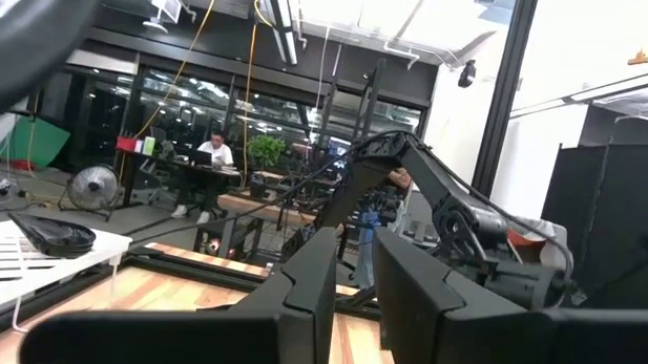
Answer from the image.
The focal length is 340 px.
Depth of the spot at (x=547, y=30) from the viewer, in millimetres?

3163 millimetres

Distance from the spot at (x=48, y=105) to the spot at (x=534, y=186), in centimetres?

580.9 centimetres

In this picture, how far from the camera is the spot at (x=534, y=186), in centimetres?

336.4 centimetres

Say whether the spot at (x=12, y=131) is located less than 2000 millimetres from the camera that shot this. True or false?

False

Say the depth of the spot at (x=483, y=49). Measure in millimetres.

3750 millimetres

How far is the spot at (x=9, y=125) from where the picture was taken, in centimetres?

398.0 centimetres

